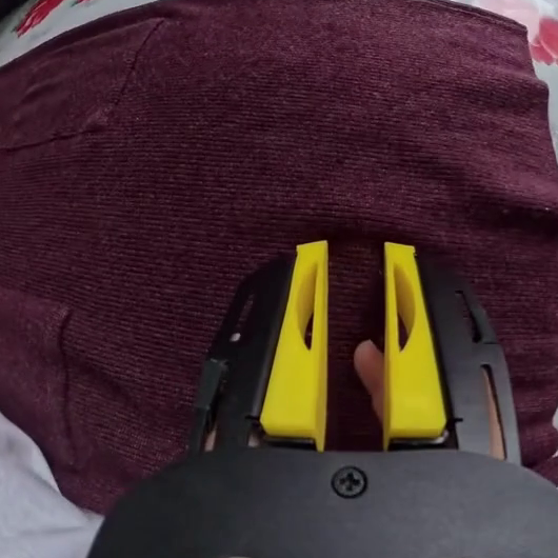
How far back from the lens is point x=105, y=457 (inches)? No need to be exact. Leave out the unit.

8

How far back from the lens is point x=440, y=55 (inches)? No need to be exact. Leave out the unit.

8

How far back from the lens is point x=165, y=295 (inches)? No need to be exact. Leave out the unit.

9

How far back from the lens is point x=147, y=161 (inches)? No need to be exact. Leave out the unit.

9

How far back from the lens is point x=484, y=281 (inches)? No need to be exact. Leave out the unit.

7

